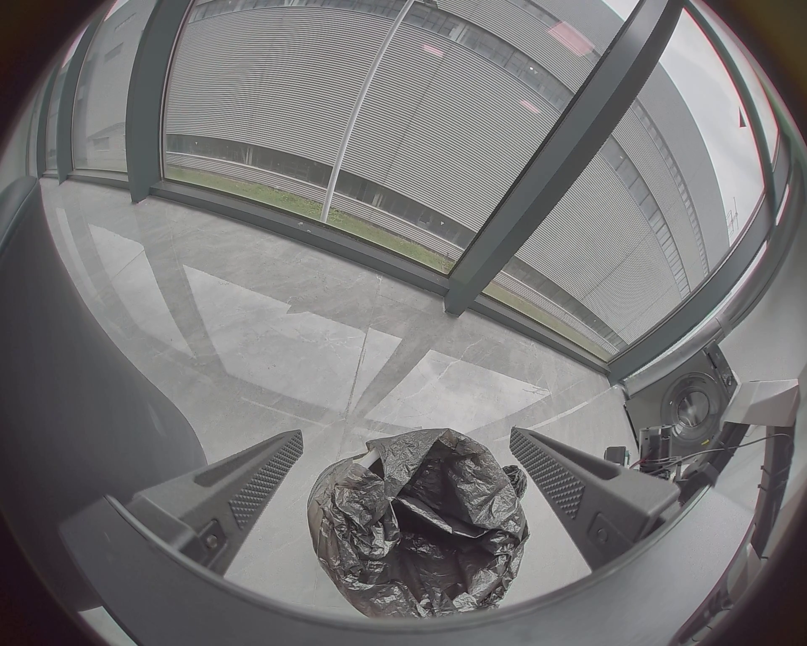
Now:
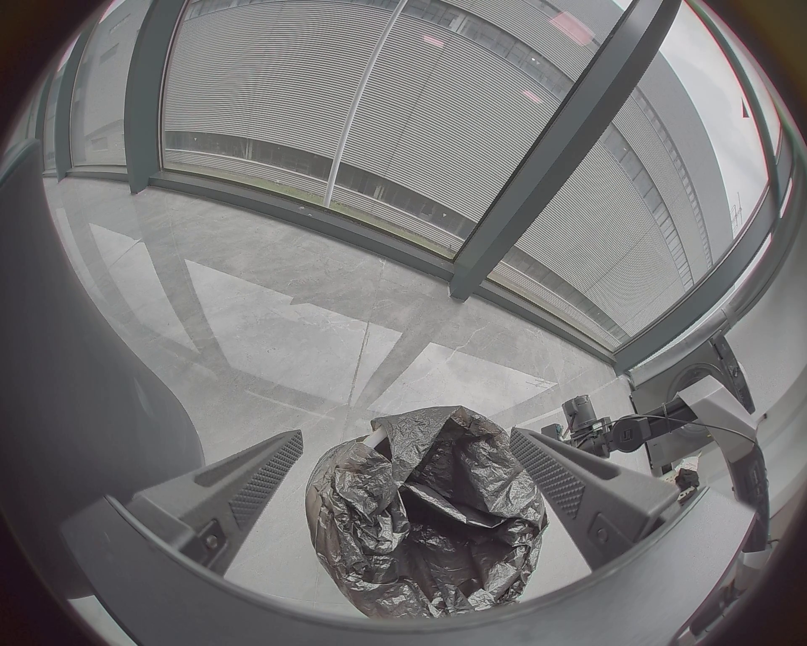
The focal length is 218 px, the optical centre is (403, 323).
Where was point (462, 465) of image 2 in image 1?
[450, 481]
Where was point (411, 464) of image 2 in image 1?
[401, 481]
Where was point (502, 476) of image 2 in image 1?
[485, 491]
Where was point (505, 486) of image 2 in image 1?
[487, 500]
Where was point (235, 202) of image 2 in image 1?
[235, 216]
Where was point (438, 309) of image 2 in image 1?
[432, 325]
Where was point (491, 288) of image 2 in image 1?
[486, 302]
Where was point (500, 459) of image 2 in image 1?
[484, 476]
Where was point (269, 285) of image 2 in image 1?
[269, 302]
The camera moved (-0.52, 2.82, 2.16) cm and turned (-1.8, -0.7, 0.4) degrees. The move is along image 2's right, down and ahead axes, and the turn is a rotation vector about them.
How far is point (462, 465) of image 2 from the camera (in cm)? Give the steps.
Same point in image 1: (450, 481)
Lens distortion: too large to triangulate
Estimated depth ≈ 22.7 cm
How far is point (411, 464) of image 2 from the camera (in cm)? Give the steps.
Same point in image 1: (401, 481)
Lens distortion: too large to triangulate
Estimated depth ≈ 17.1 cm
